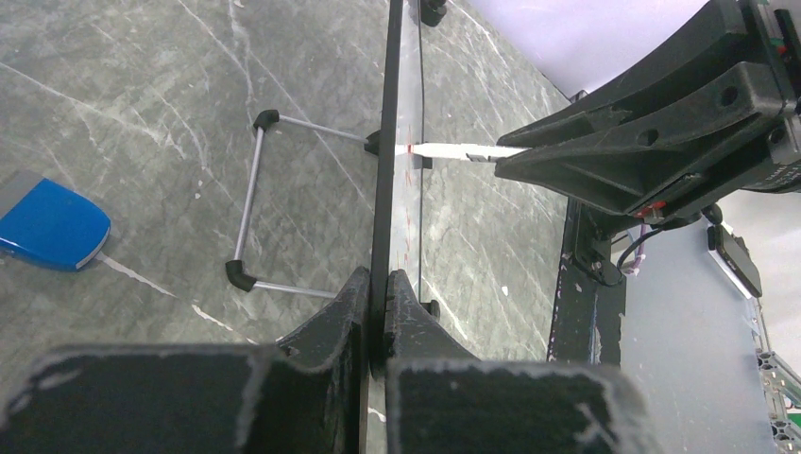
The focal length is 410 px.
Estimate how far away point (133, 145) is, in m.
0.281
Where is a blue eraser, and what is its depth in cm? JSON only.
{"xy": [54, 224], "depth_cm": 22.5}
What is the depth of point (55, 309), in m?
0.227
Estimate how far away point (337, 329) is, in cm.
9.0
